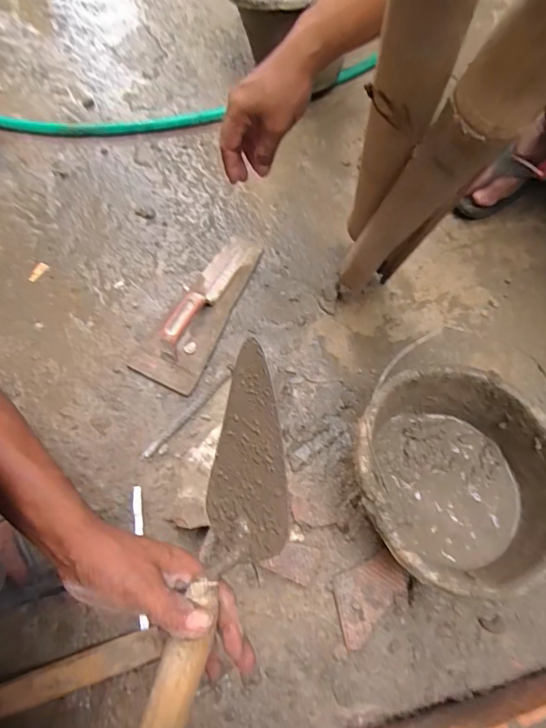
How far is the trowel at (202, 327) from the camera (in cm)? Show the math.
Endpoints: (239, 237), (158, 384)
True span ≈ 25.6 cm
Apparent span = √((239 - 158)² + (384 - 237)²) = 168 px
Focal length ≈ 450 px
Depth = focal length × true span / apparent span = 450 × 25.6 / 168 = 68.6 cm
